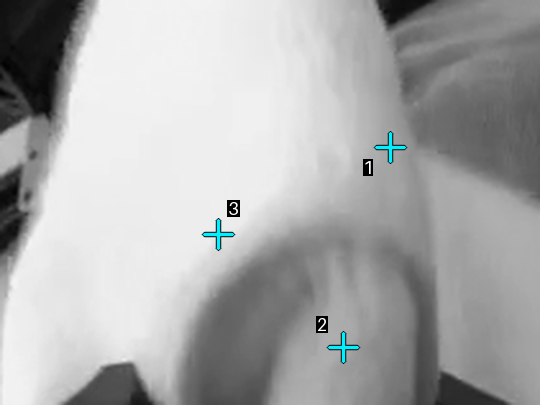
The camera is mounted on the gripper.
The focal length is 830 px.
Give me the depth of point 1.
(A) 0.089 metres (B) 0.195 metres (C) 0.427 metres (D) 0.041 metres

(A) 0.089 metres

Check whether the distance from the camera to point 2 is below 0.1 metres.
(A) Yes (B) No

(A) Yes

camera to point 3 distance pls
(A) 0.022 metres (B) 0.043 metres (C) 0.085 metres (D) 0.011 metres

(C) 0.085 metres

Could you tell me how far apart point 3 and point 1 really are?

0.020 metres.

